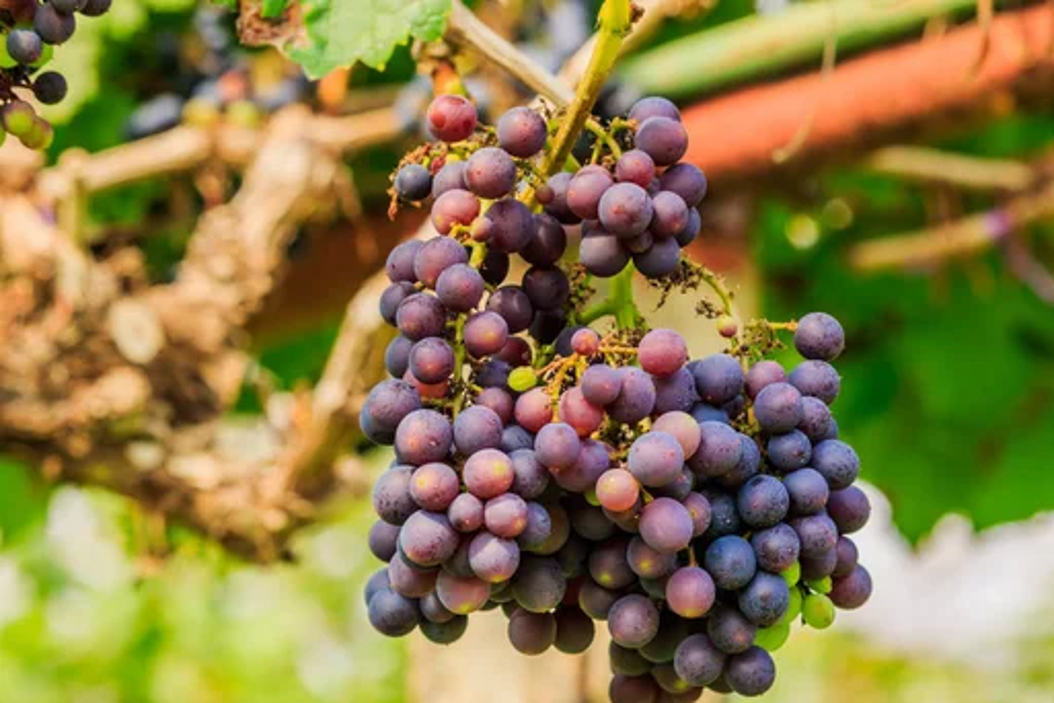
* **viewer distance to the grape bunch near (594, 430):** 21 in
* **viewer distance to the spot at (652, 385):** 21 in
* **distance the spot at (379, 33) to the spot at (652, 385):** 5 in
* **sensor-to-spot at (379, 33) distance:** 23 in
* **the spot at (600, 553) distance from lens:** 22 in
* **sensor-to-spot at (765, 410) distance:** 22 in
